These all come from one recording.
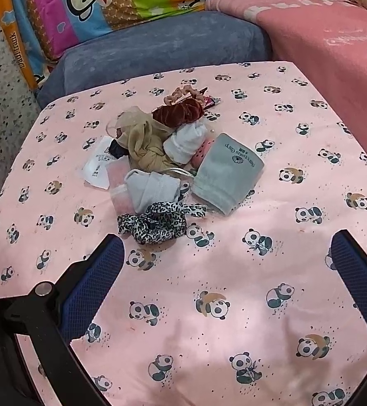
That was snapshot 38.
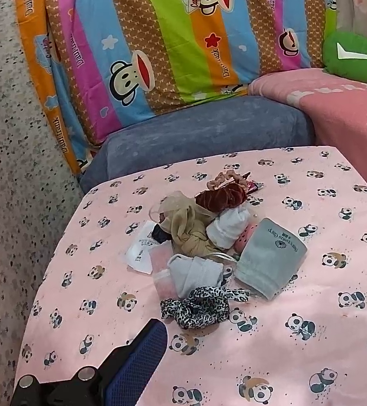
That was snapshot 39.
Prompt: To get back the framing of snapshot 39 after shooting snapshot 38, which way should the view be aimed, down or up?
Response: up

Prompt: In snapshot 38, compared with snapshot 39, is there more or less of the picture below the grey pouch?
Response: more

